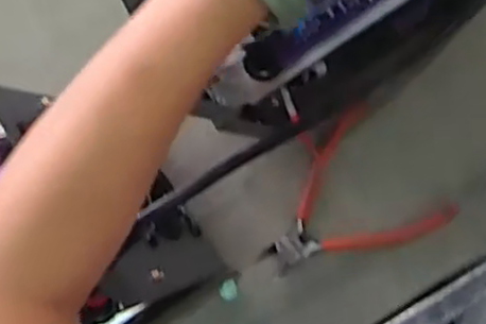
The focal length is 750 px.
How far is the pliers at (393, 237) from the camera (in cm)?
56.8
